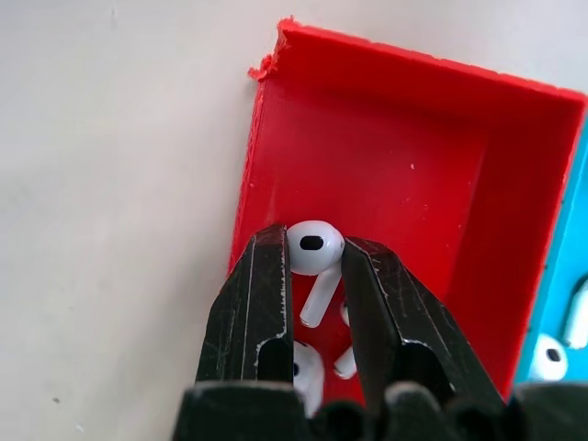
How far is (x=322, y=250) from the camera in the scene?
9.7 cm

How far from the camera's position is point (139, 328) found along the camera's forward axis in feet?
0.398

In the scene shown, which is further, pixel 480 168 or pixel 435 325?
pixel 480 168

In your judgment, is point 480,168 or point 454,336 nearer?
point 454,336

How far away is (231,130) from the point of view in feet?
0.376

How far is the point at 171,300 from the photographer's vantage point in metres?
0.121

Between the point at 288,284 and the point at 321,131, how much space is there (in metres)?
0.058

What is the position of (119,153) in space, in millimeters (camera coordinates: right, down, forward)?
(-55, -20, 115)

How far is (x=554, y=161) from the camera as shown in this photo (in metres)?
0.092

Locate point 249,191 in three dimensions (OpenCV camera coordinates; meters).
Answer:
(-0.014, -0.008, 0.116)

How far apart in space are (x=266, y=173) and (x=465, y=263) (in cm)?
7.1

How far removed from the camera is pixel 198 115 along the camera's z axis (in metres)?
0.114

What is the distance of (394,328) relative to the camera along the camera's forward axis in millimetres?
65

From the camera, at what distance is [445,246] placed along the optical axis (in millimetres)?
122

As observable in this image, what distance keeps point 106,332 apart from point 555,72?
17.9cm

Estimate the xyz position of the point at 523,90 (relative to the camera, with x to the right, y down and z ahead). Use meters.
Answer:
(0.056, -0.031, 0.088)

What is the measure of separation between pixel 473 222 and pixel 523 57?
61 millimetres

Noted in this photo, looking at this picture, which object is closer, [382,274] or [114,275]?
[382,274]

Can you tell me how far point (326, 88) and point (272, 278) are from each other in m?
0.066

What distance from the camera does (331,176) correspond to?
0.115 m

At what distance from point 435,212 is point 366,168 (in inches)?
1.11
